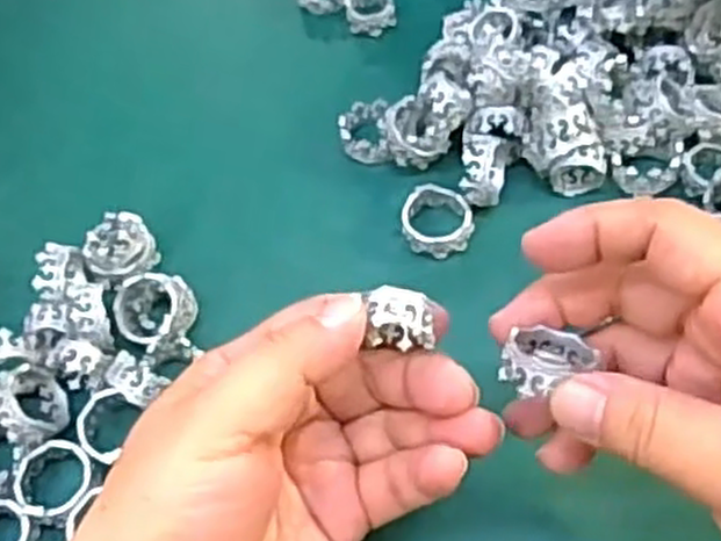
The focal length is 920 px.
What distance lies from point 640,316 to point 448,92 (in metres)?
0.143

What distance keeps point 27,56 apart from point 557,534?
33.3 cm

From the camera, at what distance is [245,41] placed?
17.48 inches

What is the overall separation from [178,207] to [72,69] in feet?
0.345

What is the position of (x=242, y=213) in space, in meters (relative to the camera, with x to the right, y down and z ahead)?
(-0.049, -0.024, 0.389)

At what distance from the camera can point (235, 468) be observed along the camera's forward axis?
233mm

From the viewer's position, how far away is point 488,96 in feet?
1.192

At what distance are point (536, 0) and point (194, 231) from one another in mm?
173

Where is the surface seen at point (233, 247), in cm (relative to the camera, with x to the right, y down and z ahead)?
(-5.1, -0.9, 37.8)

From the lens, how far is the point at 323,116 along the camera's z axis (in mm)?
410

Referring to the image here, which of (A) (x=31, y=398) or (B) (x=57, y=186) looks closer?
(A) (x=31, y=398)

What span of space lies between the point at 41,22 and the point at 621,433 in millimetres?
365

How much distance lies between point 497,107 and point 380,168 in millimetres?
56

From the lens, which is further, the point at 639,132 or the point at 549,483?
the point at 639,132

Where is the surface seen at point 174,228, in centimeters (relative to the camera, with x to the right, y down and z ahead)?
(-7.7, -1.7, 38.6)

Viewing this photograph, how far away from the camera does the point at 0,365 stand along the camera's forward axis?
0.327 metres

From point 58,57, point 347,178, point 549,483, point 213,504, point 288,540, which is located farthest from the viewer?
point 58,57

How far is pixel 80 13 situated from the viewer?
1.536ft

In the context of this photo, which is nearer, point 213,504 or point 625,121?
point 213,504

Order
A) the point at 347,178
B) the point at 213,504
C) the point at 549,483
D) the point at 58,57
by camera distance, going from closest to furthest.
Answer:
1. the point at 213,504
2. the point at 549,483
3. the point at 347,178
4. the point at 58,57

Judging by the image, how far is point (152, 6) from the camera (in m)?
0.465

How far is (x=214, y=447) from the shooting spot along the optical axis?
0.762 feet

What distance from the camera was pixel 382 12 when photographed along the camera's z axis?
16.79 inches
